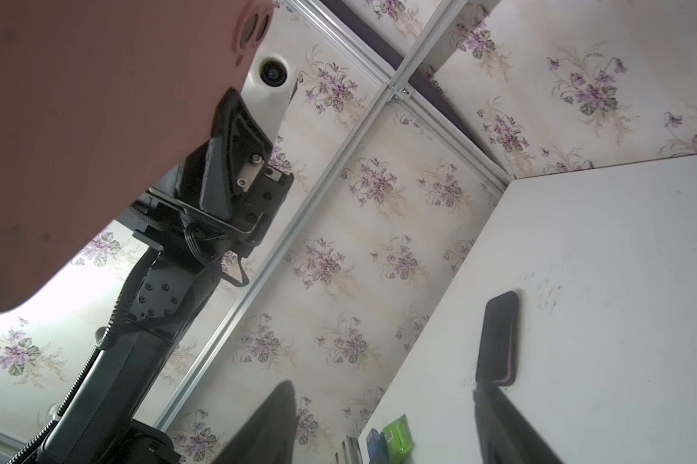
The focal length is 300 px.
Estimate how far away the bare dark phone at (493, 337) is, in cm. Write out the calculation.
Real span ≈ 6.2 cm
Endpoints: (481, 336), (517, 339)
Span in the image = sqrt((517 - 481)^2 + (339 - 336)^2) = 36 px
Distance from the camera = focal length * real span / span in the image = 300 * 6.2 / 36 = 51.7 cm
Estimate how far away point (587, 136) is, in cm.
55.1
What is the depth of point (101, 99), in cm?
7.8
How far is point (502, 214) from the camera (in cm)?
72.4
